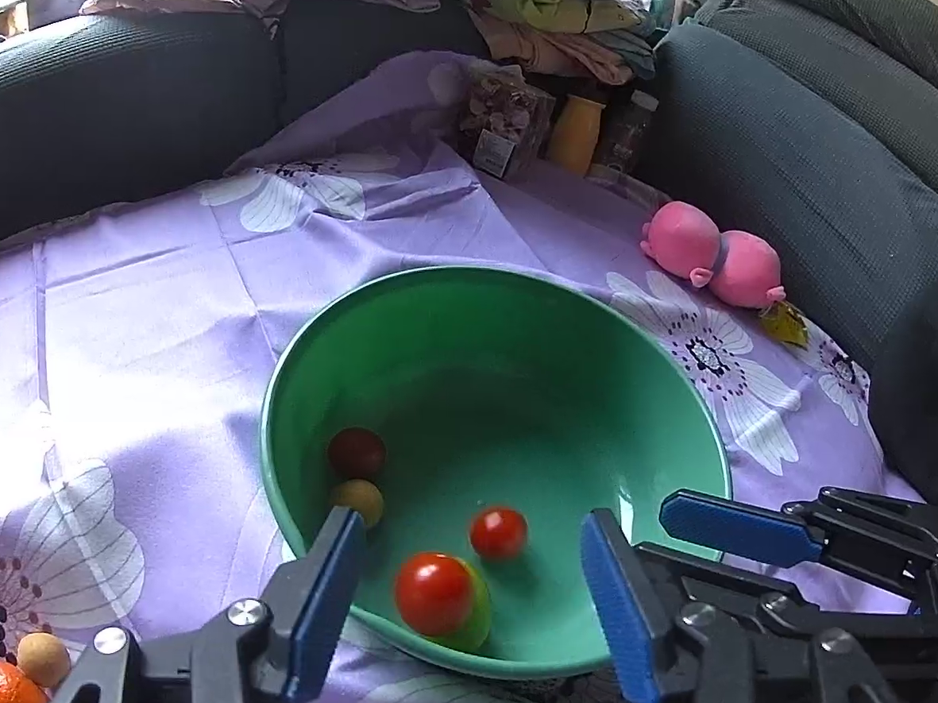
Which horizontal direction must the pink pig toy itself travel to be centred in the picture?
Answer:
Left
Toward the green bowl at (477, 353), does the yellow bottle need to move up or down in the image?
Answer:
Down
In camera depth, does carrying the green bowl at (477, 353) to the yellow bottle take it farther from the lens or closer to the lens?
Answer:
Farther
Does the small red tomato at (499, 531) measure narrower than 4 cm?
Answer:
Yes
When the pink pig toy is moved to the dark red fruit at (357, 452), does it go right or left in the photo?
Answer:
Left
